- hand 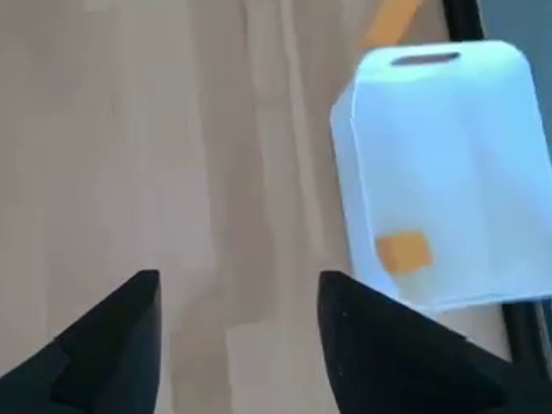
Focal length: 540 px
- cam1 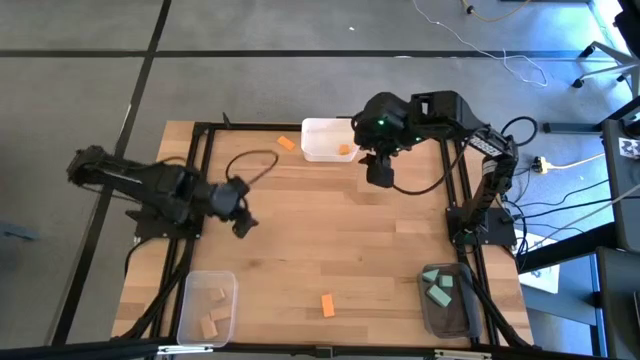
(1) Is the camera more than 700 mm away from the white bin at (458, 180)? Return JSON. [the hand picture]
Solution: {"value": false}
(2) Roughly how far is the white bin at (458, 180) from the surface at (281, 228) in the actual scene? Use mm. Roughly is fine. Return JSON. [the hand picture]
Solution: {"value_mm": 169}
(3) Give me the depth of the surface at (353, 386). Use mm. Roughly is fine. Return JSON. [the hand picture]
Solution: {"value_mm": 91}
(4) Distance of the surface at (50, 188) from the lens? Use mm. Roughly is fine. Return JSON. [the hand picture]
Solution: {"value_mm": 425}
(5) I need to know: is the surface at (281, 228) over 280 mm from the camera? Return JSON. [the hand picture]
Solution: {"value": true}
